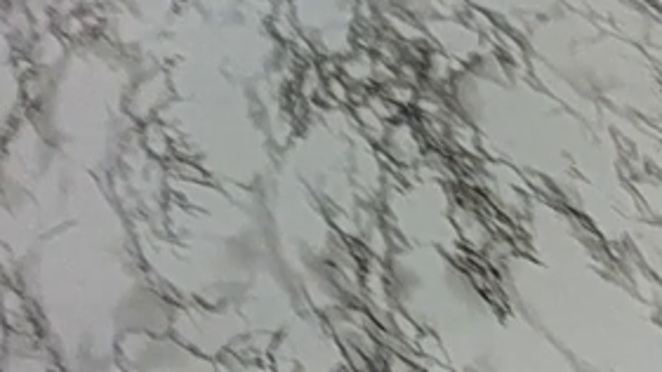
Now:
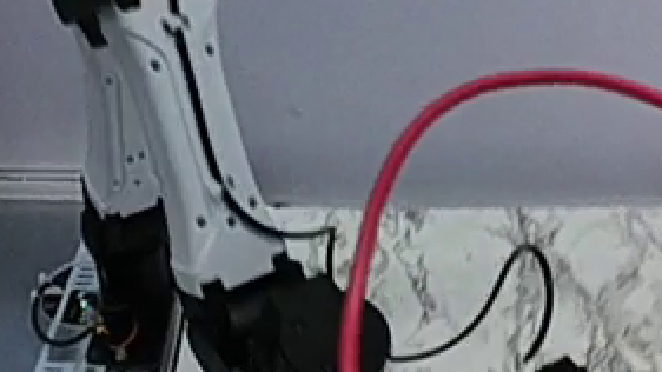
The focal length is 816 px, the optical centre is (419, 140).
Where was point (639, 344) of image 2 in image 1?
[407, 14]
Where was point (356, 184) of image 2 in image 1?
out of view
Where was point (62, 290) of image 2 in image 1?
out of view
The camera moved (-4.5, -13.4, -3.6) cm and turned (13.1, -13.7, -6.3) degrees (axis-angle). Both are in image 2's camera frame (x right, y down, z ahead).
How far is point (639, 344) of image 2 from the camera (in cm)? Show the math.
Same point in image 1: (407, 14)
Lens distortion: too large to triangulate
Estimated depth ≈ 74.3 cm
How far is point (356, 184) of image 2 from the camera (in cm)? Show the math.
Same point in image 1: out of view, so can't triangulate
Estimated depth ≈ 97.3 cm
